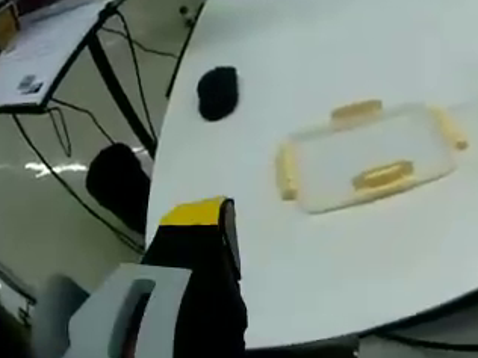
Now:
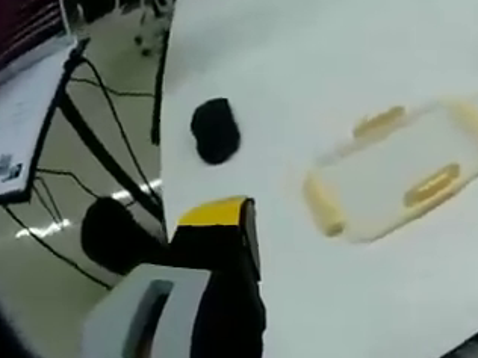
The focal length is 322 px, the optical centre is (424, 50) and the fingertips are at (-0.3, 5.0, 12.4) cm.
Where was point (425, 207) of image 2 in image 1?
[375, 195]
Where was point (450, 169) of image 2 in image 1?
[402, 165]
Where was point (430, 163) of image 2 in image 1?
[393, 158]
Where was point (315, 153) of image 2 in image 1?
[295, 128]
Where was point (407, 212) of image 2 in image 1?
[356, 195]
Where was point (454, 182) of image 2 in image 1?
[407, 177]
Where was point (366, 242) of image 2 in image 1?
[312, 214]
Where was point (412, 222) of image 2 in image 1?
[360, 206]
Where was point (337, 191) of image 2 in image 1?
[301, 163]
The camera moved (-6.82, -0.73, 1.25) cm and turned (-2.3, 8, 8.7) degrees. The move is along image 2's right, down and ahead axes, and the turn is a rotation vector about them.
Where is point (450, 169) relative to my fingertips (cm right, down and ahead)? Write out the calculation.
Match in image 1: (402, 165)
Lens distortion: small
With the camera's turn undone = (402, 165) rotated by (2.3, -8, -8.7) degrees = (374, 158)
Shift in x = 374 - 450 = -76 px
Pixels from centre = 374 - 424 = -50 px
Depth = (focal length * move right - pixels from centre * move ahead) / shift = (322 * (-6.82) - (-50) * 1.25) / (-76) = (-2196.04 - (-62.5)) / (-76) = -2133.54 / (-76) = 28.1 cm
Right of the camera: about 2.4 cm
Down from the camera: about 11.0 cm
Offset = (right, down, depth) - fingertips = (2.4, 11.0, 28.1) - (-0.3, 5.0, 12.4) = (2.7, 6.0, 15.7) cm
Is that point where the fingertips would close? no
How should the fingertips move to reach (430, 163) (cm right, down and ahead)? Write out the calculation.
Match in image 1: (393, 158)
Lens distortion: small
With the camera's turn undone = (393, 158) rotated by (2.3, -8, -8.7) degrees = (364, 153)
Shift in x = 364 - 430 = -66 px
Pixels from centre = 364 - 424 = -60 px
Depth = (focal length * move right - pixels from centre * move ahead) / shift = (322 * (-6.82) - (-60) * 1.25) / (-66) = (-2196.04 - (-75)) / (-66) = -2121.04 / (-66) = 32.1 cm
Right of the camera: about 0.7 cm
Down from the camera: about 11.8 cm
Offset = (right, down, depth) - fingertips = (0.7, 11.8, 32.1) - (-0.3, 5.0, 12.4) = (1.0, 6.8, 19.7) cm
Is that point where the fingertips would close? no
